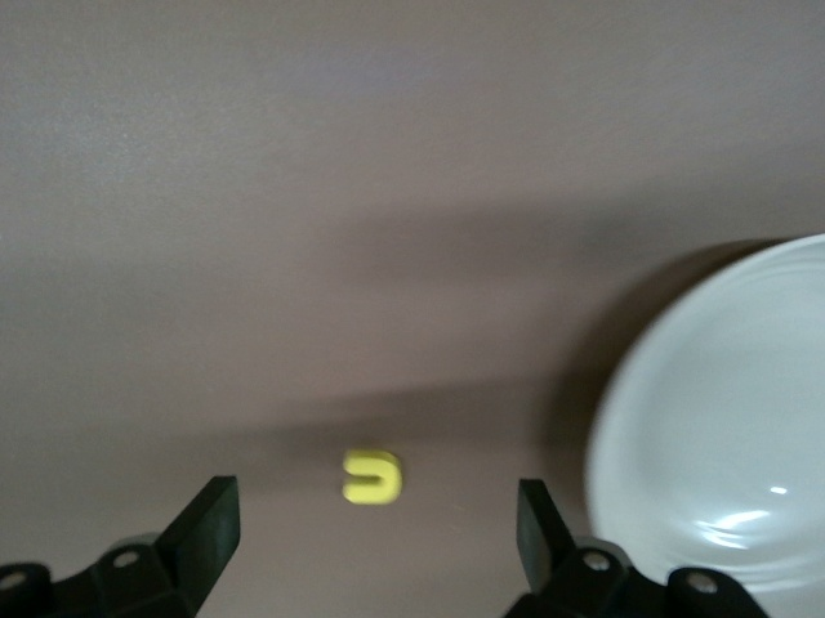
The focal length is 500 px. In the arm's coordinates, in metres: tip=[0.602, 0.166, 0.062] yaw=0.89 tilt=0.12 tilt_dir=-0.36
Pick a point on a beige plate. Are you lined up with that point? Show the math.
Beige plate: pixel (722, 426)
Going straight down, the gripper lands at: (385, 410)
Error right in the image ~ 0.158 m
Error up in the image ~ -0.012 m
Image right, in the arm's axes = (cos(yaw), sin(yaw)) = (cos(0.89), sin(0.89)) = (0.629, 0.777)
Image up, in the arm's axes = (-sin(yaw), cos(yaw)) = (-0.777, 0.629)
Move = error right * image right + error up * image up = 0.158 * (0.629, 0.777) + (-0.012) * (-0.777, 0.629) = (0.109, 0.115) m
New position = tip + move = (0.602, 0.166) + (0.109, 0.115) = (0.711, 0.281) m
Length of the move = sqrt(0.109**2 + 0.115**2) = 0.158 m
Lined up (within 0.02 m)? 0.158 >= 0.02, so no
